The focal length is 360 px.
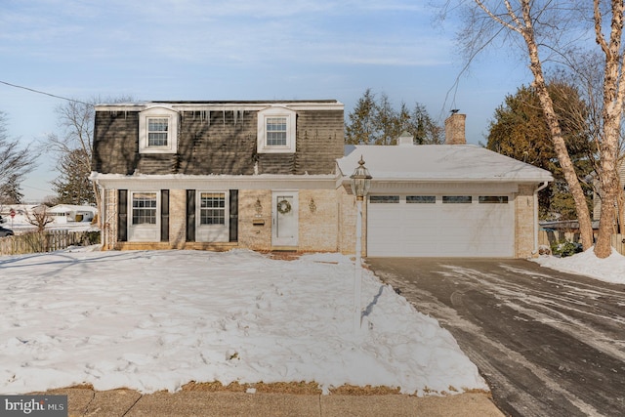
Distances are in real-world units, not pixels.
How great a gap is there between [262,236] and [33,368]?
33.8 ft

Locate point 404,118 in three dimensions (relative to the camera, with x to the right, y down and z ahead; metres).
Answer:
(8.30, -8.08, 32.03)

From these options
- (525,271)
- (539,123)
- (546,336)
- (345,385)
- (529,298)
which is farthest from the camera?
(539,123)

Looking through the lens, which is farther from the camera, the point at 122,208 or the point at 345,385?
the point at 122,208

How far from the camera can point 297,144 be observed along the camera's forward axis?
14547 mm

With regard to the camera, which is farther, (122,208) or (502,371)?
(122,208)

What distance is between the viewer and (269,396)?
3.67 meters

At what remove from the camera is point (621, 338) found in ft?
18.1

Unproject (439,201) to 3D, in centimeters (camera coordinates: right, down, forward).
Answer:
(487, -26, 1361)

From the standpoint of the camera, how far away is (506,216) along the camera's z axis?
13609 mm

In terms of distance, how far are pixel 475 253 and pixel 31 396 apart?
13460 mm

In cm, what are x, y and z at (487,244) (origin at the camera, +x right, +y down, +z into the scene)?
(670, 138, 1361)

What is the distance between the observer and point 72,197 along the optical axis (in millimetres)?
51719

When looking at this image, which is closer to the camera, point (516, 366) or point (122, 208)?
point (516, 366)

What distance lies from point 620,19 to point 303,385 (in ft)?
47.2

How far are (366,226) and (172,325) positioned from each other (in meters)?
9.28

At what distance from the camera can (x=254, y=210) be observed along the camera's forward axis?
14211 millimetres

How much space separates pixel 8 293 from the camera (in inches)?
266

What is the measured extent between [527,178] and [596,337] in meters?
8.79

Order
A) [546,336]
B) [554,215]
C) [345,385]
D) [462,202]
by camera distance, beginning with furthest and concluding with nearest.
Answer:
[554,215] > [462,202] > [546,336] > [345,385]

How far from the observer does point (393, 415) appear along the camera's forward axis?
11.1 ft

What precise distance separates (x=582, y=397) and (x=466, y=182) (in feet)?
33.9

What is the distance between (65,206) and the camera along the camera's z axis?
45594 mm
